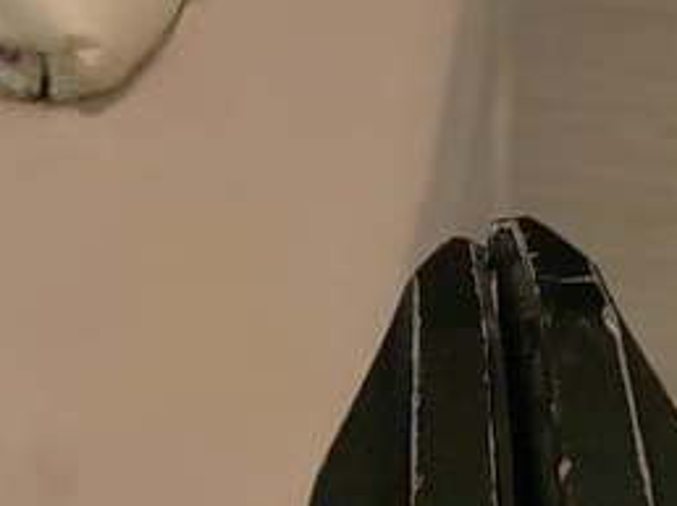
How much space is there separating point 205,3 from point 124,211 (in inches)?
7.17

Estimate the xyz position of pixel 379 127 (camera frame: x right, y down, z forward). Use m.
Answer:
(0.024, -0.073, 0.623)

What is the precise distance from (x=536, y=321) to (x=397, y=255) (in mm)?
480

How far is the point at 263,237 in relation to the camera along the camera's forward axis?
57.0 cm

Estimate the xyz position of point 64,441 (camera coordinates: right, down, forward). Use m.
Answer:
(-0.121, 0.083, 0.501)

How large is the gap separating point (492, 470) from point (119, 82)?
58.4cm

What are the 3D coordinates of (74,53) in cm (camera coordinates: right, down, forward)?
(-14.5, -11.1, 60.3)

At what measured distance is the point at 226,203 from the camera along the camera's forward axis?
0.586 meters

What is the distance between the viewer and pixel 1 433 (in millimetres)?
505

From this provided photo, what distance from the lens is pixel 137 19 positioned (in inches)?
24.90

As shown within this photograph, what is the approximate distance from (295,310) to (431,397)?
18.06 inches

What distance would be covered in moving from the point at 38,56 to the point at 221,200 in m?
0.138

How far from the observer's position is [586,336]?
3.26 inches

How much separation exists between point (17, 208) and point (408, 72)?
239 mm

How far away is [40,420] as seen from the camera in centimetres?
50.9

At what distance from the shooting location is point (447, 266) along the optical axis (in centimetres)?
9.7

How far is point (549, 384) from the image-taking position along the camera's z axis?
0.259 ft

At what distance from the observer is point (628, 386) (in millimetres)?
80
